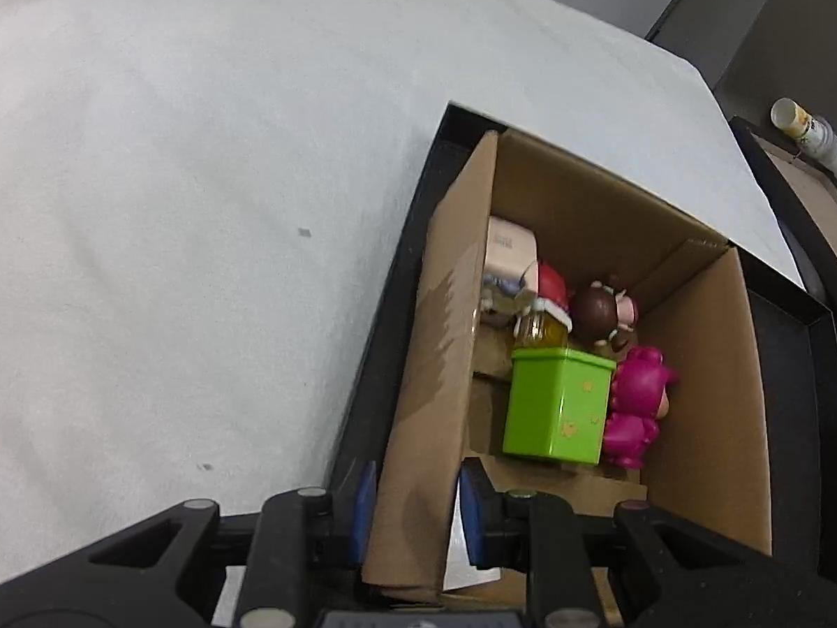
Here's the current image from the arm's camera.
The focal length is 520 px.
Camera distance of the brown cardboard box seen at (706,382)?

23.9 centimeters

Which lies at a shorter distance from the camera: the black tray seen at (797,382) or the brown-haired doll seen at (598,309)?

the brown-haired doll

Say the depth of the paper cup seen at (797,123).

64.6 centimeters

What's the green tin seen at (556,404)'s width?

4.6 centimeters

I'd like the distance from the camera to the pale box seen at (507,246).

24.7 centimeters

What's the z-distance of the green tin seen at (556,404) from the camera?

21.8 centimeters

